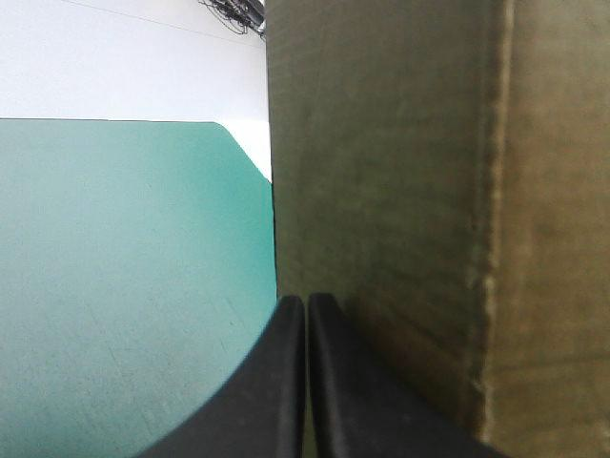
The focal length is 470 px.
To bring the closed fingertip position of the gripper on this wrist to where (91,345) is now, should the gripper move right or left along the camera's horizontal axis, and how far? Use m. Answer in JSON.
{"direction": "left", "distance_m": 0.214}

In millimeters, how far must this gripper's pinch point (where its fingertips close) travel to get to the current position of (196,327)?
500

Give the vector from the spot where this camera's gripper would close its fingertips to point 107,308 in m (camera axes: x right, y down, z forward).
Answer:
(-0.213, 0.081, 0.399)

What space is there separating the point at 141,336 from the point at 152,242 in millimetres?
137

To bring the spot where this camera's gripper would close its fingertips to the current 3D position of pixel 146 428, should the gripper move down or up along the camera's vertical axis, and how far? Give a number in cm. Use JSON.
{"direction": "down", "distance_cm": 18.7}

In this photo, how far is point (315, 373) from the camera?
0.317 feet

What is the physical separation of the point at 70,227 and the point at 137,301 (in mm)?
116

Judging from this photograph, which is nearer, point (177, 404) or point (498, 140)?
point (498, 140)

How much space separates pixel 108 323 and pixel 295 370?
1.574 ft

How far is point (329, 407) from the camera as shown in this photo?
7.1cm

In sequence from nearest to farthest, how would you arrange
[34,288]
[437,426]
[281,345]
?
[437,426], [281,345], [34,288]

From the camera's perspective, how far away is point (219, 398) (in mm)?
74

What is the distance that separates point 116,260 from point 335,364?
0.536 metres

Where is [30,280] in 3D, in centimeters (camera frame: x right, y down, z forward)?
(-27.3, 7.5, 48.0)

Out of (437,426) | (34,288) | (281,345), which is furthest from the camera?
(34,288)

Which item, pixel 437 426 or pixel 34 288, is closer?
pixel 437 426

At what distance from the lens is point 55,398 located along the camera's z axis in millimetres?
430

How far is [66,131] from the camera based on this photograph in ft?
2.114

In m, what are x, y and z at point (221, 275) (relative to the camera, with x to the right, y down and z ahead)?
(-0.114, 0.100, 0.676)

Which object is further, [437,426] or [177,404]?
[177,404]

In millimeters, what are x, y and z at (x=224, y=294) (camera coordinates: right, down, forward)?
(-107, 124, 657)

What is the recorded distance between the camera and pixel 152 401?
1.602 feet

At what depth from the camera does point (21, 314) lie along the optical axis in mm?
453

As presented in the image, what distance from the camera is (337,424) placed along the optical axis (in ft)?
0.215

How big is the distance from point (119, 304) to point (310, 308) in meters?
0.480

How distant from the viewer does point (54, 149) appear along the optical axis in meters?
0.610

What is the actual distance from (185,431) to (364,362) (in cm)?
3.3
